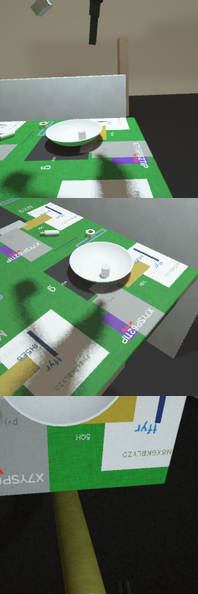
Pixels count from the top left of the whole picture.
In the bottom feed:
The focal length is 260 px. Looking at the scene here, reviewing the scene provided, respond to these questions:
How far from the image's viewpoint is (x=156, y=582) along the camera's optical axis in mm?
2306

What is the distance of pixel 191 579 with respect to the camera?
238.7 cm

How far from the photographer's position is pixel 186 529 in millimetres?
1989

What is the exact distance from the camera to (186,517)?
191.3 cm

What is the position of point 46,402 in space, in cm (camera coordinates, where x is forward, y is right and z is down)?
(30.8, -6.3, -11.1)

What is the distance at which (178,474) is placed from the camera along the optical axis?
1.667 m

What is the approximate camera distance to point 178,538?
2024 millimetres

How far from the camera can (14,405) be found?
0.926 ft

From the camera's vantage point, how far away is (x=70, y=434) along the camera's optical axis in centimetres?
35.3

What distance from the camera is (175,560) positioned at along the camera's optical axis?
7.142ft
